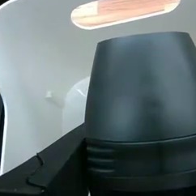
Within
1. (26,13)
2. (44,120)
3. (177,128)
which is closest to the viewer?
(177,128)

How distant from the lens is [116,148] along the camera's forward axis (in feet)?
0.254

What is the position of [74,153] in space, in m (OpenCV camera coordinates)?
(-0.007, 0.016, 0.080)

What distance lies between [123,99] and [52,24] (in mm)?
76

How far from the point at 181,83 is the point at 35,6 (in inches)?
3.34

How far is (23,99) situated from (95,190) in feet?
0.244

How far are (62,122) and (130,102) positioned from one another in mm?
112

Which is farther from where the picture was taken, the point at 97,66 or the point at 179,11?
the point at 179,11

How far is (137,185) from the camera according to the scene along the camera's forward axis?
0.242 ft

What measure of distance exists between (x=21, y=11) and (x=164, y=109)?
0.090 m

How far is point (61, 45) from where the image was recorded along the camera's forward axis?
0.153 m

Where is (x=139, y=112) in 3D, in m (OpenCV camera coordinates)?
(0.012, 0.004, 0.076)

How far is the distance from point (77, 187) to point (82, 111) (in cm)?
10.1

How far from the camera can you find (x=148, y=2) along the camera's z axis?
201mm

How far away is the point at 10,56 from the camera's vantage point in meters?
0.135

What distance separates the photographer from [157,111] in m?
0.075

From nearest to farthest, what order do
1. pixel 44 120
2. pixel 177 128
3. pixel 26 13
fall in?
pixel 177 128 < pixel 26 13 < pixel 44 120

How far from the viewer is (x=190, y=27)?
0.479ft

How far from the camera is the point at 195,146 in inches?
2.87

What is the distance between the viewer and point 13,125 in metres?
0.130

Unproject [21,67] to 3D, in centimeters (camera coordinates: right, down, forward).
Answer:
(-3.9, -1.6, 14.1)

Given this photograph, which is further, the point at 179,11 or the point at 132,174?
the point at 179,11
